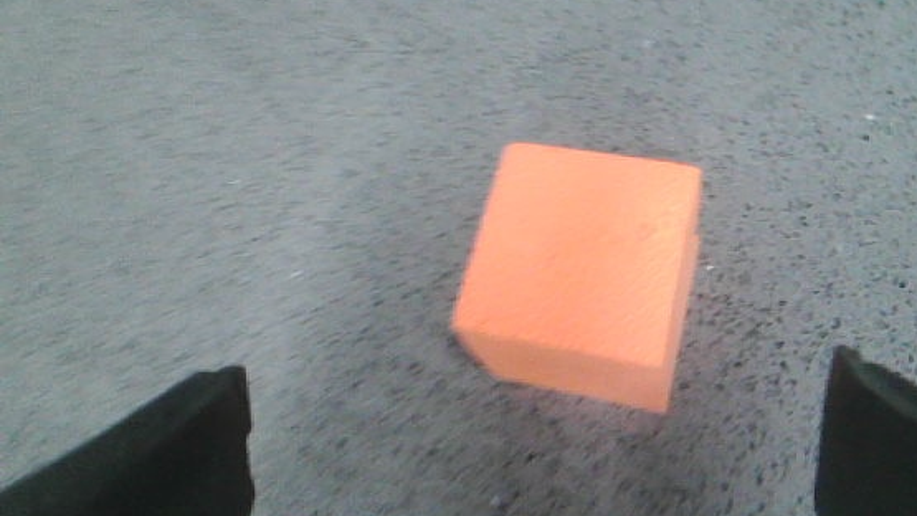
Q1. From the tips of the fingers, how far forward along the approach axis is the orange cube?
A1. Still 0.105 m.

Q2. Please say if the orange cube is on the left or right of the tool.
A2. Right!

